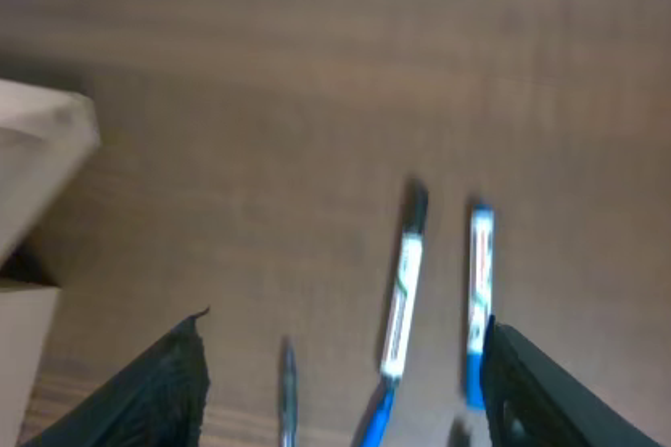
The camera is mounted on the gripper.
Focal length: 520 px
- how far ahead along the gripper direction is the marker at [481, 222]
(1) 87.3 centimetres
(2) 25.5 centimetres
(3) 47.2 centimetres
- 2
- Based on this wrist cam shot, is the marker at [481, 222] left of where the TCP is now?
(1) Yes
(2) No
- 2
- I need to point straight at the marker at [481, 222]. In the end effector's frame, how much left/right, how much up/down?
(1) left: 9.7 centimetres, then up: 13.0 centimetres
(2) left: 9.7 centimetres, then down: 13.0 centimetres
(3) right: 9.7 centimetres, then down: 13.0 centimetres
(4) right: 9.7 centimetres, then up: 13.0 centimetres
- 3
